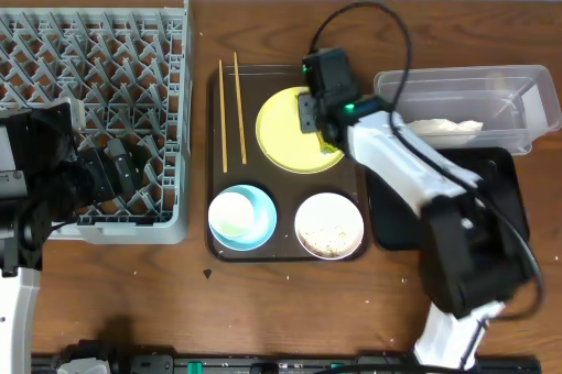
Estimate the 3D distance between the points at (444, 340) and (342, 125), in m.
0.287
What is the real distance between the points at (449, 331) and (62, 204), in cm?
45.6
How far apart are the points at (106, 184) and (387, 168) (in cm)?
32.7
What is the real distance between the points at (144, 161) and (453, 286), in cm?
38.7
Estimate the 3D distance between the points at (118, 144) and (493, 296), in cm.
43.1
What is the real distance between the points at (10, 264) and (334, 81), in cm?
47.4
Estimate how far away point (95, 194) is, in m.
0.595
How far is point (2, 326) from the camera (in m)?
0.415
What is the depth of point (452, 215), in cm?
47.2
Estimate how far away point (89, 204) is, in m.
0.603
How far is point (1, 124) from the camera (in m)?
0.464
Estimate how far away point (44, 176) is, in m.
0.542
